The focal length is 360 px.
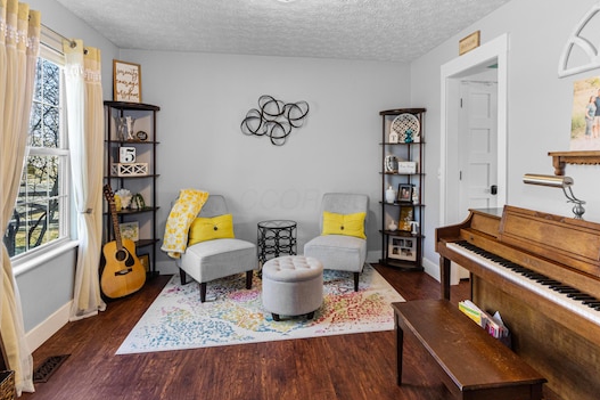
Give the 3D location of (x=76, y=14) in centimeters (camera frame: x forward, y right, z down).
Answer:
(304, -184, -153)

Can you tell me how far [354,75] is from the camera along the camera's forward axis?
169 inches

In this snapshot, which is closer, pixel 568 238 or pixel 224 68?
pixel 568 238

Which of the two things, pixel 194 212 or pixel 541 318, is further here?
pixel 194 212

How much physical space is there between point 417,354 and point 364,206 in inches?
75.8

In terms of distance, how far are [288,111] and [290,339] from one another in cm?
261

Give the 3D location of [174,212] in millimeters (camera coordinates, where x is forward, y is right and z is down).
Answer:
(3703, -1266, 127)

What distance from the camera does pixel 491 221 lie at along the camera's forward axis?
216cm

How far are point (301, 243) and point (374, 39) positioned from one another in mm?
2370

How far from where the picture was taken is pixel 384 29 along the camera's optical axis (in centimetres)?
327

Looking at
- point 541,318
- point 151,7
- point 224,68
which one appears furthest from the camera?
point 224,68

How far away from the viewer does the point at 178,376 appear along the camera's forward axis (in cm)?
217

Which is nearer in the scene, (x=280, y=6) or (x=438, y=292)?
(x=280, y=6)

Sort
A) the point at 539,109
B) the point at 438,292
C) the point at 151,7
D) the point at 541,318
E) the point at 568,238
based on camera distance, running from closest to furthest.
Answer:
the point at 568,238 → the point at 541,318 → the point at 539,109 → the point at 151,7 → the point at 438,292

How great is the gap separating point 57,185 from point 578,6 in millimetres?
3888

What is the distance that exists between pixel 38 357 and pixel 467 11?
13.2 ft

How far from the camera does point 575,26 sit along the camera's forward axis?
84.1 inches

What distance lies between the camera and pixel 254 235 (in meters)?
4.28

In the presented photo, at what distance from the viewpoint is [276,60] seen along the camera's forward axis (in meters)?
4.16

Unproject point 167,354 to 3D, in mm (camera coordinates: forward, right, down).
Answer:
(2410, -867, 1021)

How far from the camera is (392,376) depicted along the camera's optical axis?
2.11 m

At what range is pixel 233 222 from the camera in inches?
167
